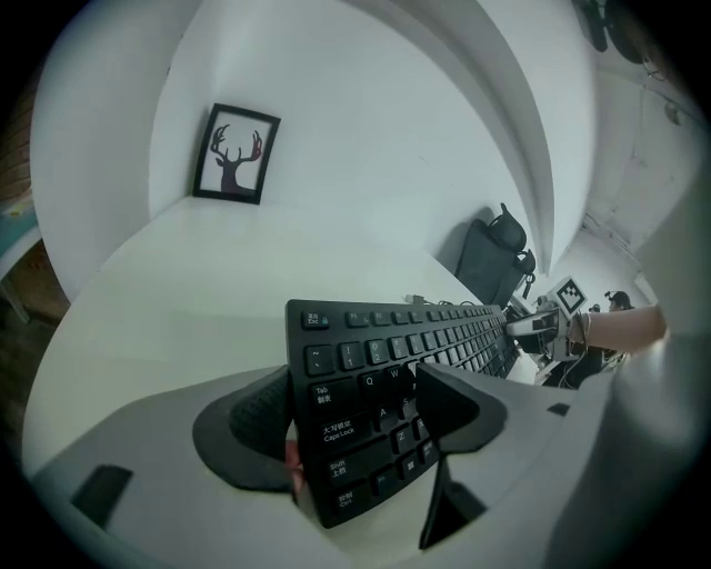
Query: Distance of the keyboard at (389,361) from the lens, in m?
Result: 0.106 metres
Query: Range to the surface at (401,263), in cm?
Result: 42.7 centimetres
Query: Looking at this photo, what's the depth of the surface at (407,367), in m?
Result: 0.108 metres
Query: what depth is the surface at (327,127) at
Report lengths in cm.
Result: 30.7 centimetres
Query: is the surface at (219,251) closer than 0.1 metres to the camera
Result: nope
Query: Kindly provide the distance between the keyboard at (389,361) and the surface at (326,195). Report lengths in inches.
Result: 17.2 inches
